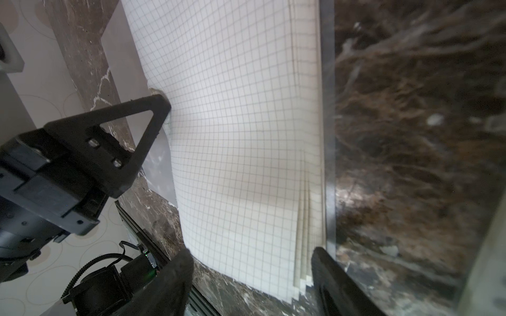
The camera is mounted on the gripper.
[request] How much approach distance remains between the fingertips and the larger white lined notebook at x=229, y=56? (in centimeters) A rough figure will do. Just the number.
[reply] 6
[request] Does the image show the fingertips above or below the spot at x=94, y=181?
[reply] below
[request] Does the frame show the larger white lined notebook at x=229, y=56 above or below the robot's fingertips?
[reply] above
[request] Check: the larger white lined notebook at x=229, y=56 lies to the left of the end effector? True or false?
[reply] true
